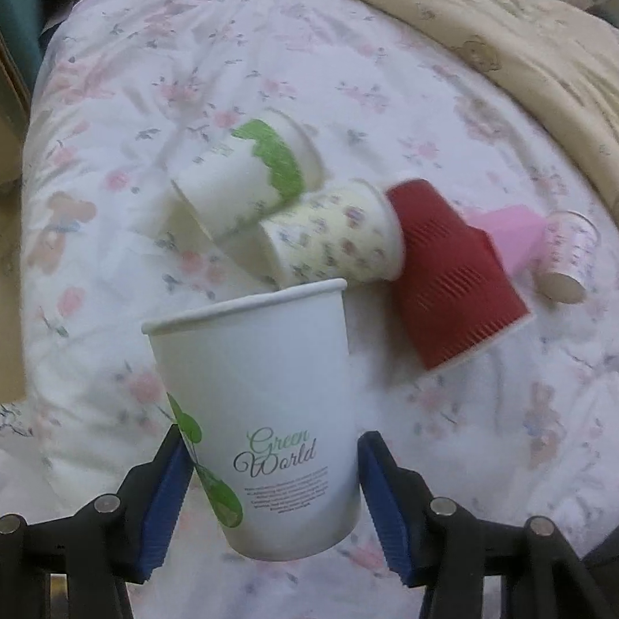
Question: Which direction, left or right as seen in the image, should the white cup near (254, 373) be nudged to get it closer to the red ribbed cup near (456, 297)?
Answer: Right.

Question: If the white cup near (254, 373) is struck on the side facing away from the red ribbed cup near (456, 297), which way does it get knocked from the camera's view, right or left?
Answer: Right.

